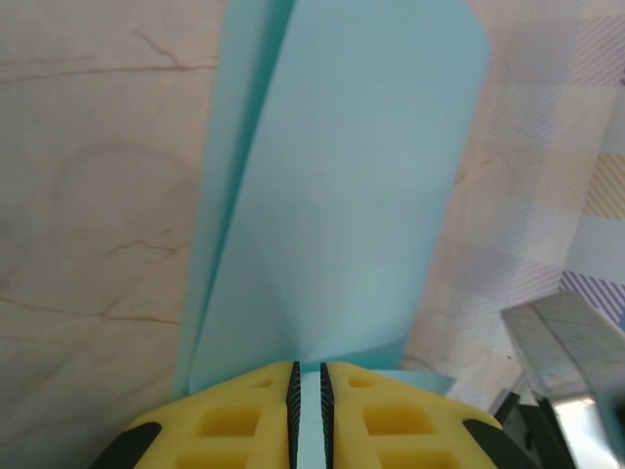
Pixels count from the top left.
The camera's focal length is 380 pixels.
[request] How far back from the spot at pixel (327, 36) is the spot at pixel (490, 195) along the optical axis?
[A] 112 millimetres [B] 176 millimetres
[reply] A
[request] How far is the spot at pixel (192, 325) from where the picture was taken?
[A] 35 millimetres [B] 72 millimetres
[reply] B
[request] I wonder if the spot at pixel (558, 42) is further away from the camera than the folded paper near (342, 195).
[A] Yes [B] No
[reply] A
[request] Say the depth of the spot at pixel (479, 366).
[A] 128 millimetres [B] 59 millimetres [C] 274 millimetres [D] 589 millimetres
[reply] C
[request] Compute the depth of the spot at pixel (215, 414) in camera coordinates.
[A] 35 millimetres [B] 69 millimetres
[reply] B
